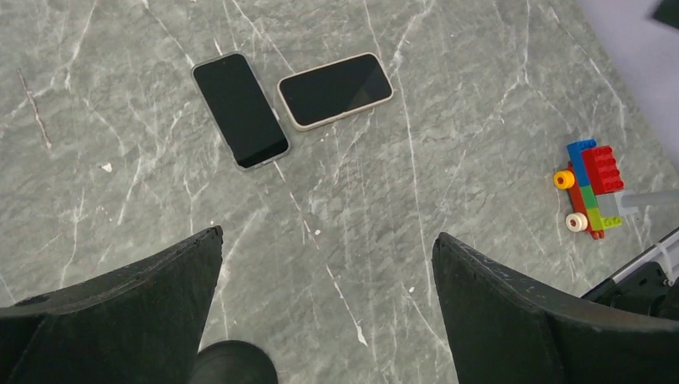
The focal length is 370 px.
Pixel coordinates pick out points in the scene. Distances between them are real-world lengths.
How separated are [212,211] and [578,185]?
506 mm

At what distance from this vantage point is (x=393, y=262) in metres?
0.472

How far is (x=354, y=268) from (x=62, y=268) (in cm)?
32.9

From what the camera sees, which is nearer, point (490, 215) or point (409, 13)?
point (490, 215)

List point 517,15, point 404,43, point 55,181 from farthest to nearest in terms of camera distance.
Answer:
1. point 517,15
2. point 404,43
3. point 55,181

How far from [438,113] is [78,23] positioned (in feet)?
1.591

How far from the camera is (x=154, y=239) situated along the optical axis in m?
0.421

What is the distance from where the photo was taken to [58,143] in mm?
420

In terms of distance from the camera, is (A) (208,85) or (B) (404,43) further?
(B) (404,43)

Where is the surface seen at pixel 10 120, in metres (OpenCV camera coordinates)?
(-0.375, -0.082, 0.415)

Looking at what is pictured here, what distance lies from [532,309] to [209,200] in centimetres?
41.8

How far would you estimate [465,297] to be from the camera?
10.9 cm

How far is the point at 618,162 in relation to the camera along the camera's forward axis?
58.1cm

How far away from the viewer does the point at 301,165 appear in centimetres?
47.3

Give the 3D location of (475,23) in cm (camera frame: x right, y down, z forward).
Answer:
(21.6, -26.8, 57.6)

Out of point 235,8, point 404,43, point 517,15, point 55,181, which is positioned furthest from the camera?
point 517,15

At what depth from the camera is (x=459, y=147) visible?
0.525 metres

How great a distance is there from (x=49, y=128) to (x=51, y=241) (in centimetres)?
13.2

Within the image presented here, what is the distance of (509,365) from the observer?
0.081 meters

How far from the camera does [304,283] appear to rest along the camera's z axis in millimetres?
445

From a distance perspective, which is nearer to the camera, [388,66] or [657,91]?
[388,66]

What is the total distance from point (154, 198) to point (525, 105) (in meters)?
0.546

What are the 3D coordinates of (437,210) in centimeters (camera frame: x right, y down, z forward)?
(13.4, 2.6, 49.9)
